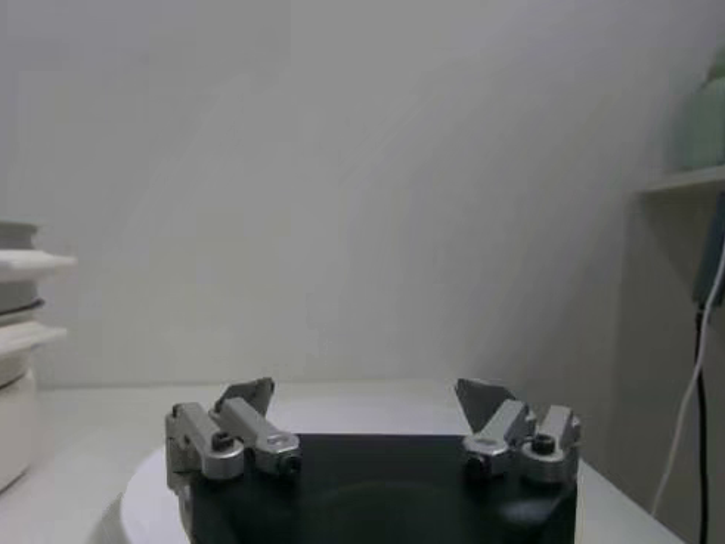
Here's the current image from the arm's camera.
> If I'm looking through this camera, how far away is the surface at (318, 337)?
0.711 m
> What's the camera's distance to the surface at (276, 144)?
0.689 m
> Distance of the surface at (699, 62) from the lens?
0.774 m
> Which one is farther, camera-wise: the surface at (668, 238) or the surface at (40, 104)?
the surface at (668, 238)
